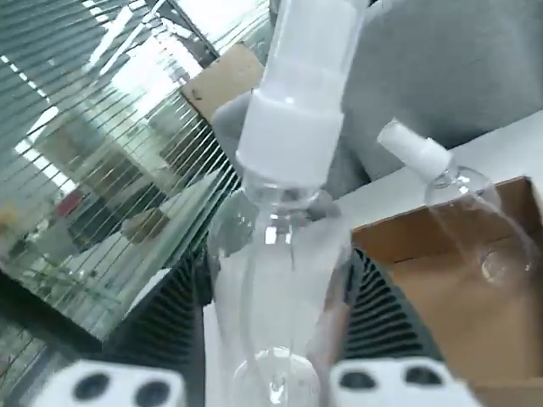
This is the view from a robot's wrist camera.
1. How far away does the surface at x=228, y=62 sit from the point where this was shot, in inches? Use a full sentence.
Measured from the camera, the surface at x=228, y=62 is 39.3 in away.
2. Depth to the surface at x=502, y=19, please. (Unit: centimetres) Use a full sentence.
Relative to the camera, the surface at x=502, y=19 sits at a depth of 36.1 cm.
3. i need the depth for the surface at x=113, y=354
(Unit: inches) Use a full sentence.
Measured from the camera, the surface at x=113, y=354 is 3.2 in away.
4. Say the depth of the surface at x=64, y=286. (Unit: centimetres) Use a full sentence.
In this image, the depth of the surface at x=64, y=286 is roughly 66.7 cm.
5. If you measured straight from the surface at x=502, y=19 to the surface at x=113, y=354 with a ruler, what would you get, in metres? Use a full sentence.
Taking depth into account, the surface at x=502, y=19 and the surface at x=113, y=354 are 0.427 m apart.
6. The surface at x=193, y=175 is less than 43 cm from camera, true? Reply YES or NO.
NO
